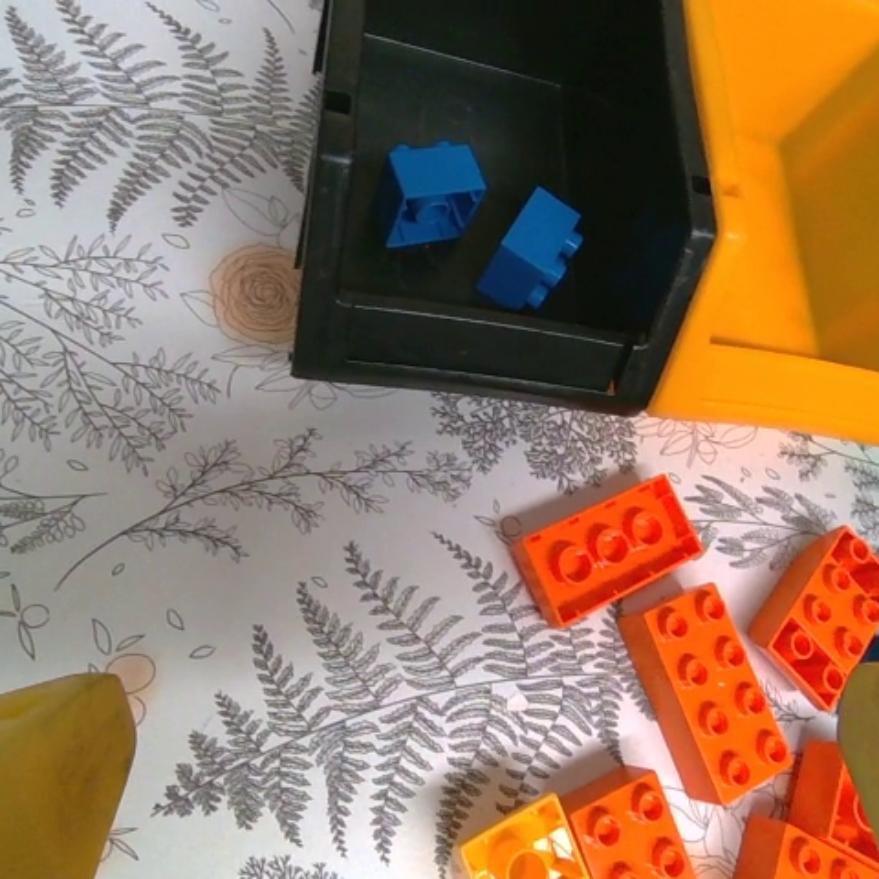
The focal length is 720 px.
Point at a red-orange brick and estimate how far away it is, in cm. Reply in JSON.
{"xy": [607, 546], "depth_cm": 24.9}
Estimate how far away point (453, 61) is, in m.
0.307
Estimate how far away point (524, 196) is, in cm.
29.5
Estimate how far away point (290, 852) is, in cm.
19.7
